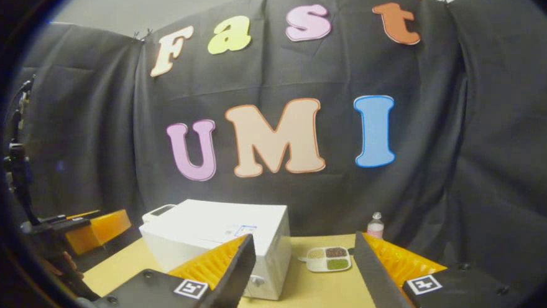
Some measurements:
### depth of the spot at column 279, row 151
A rough figure will do. Spell it out.
Seven hundred fifty-one millimetres.

### Compute the depth of the spot at column 201, row 185 in camera coordinates. A rough figure will do. Spell it out.
Eight hundred eighty-seven millimetres.

### How much distance separates the camera from the spot at column 146, row 122? A rough figure will do. Spell it out.
Nine hundred sixteen millimetres.

